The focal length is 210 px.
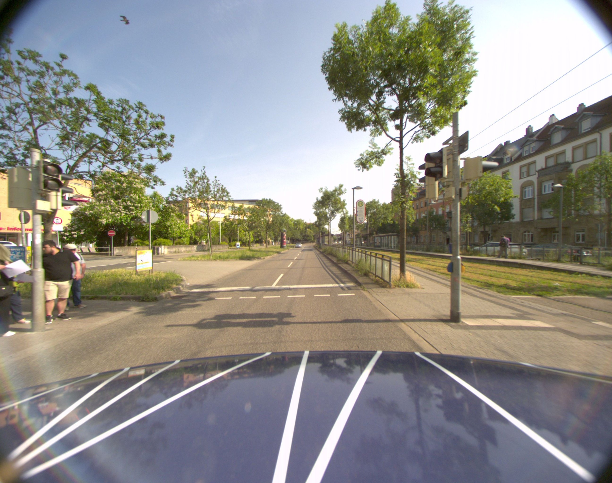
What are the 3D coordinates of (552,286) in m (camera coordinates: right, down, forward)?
(8.82, 1.54, 7.73)

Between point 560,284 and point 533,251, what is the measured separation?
26.4ft

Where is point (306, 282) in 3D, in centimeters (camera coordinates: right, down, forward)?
(-2, 158, 889)

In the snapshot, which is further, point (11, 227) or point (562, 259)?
point (11, 227)

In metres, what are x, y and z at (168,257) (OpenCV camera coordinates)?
(-12.66, 1.28, 19.65)

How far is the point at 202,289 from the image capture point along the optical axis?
27.2ft

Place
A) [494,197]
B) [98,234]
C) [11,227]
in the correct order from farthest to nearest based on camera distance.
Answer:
[11,227], [98,234], [494,197]

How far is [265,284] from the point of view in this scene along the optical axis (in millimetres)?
8720

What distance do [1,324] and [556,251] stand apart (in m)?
22.2

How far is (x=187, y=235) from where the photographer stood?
109 ft

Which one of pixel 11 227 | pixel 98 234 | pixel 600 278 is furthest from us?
pixel 11 227

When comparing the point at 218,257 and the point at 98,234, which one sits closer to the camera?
the point at 218,257

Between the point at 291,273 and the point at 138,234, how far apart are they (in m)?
23.6

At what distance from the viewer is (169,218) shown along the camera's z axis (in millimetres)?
25307

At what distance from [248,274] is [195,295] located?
4330 millimetres

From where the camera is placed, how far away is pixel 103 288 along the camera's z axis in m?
7.20

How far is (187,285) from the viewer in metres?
8.95

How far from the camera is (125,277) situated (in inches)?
363

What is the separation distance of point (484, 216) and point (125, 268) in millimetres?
38778

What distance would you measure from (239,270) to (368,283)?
339 inches

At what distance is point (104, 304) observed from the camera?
609cm

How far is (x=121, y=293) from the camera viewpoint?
22.4ft
